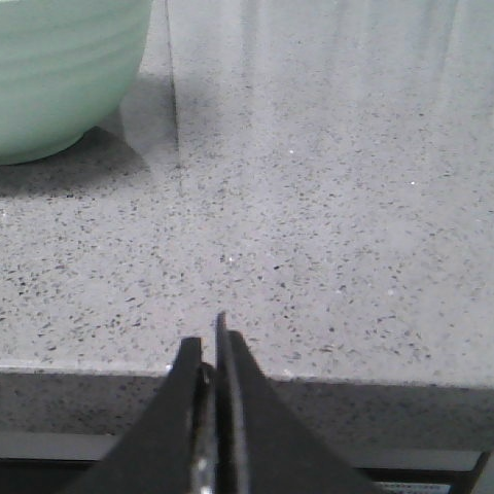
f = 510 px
Relative to my fingertips, how far to the side is the bowl @ (x=2, y=77)? Answer in a sentence.
Lining my fingers up with the bowl @ (x=2, y=77) takes a sideways move of 0.092 m to the left.

How far to go forward till I'm level with the bowl @ (x=2, y=77)? Answer in a sentence.
The remaining forward travel before the fingers are even with the bowl @ (x=2, y=77) is 0.135 m.

Should the arm shift up or down, in the image from its camera, to be aimed at the bowl @ (x=2, y=77)? Answer in a sentence.
The gripper, to aim squarely at the bowl @ (x=2, y=77), must move in the image up.

